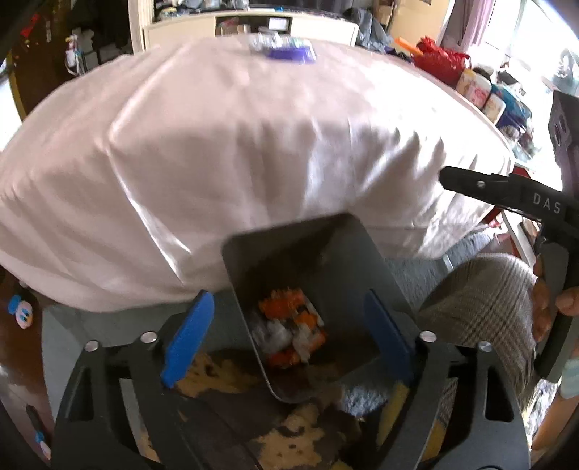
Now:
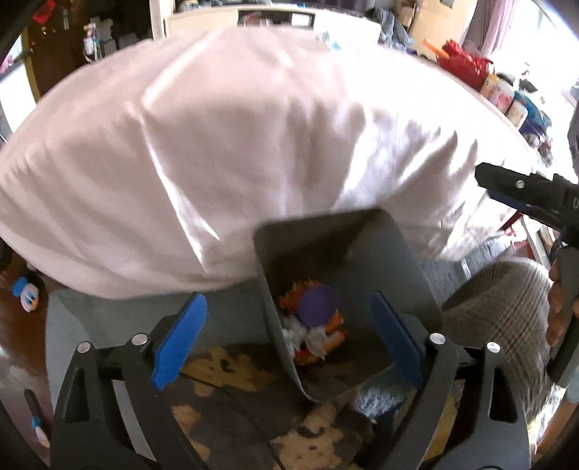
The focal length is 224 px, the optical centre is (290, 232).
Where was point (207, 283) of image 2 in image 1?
[185, 293]
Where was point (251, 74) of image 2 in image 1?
[206, 98]
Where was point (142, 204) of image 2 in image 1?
[118, 225]
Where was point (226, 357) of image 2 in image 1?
[211, 362]
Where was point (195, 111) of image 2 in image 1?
[153, 141]
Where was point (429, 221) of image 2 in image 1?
[401, 222]
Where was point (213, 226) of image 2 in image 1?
[184, 241]
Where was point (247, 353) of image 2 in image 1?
[230, 358]
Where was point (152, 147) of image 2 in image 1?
[120, 176]
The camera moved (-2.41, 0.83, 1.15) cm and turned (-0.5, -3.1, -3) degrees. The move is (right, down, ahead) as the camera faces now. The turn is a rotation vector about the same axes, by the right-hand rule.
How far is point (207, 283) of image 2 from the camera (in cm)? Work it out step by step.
Match in image 1: (185, 293)
Lens distortion: too large to triangulate
Depth by eye ≈ 29.0 cm
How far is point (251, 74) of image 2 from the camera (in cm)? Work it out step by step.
Match in image 1: (206, 98)
Lens distortion: too large to triangulate
Depth by eye ≈ 13.7 cm
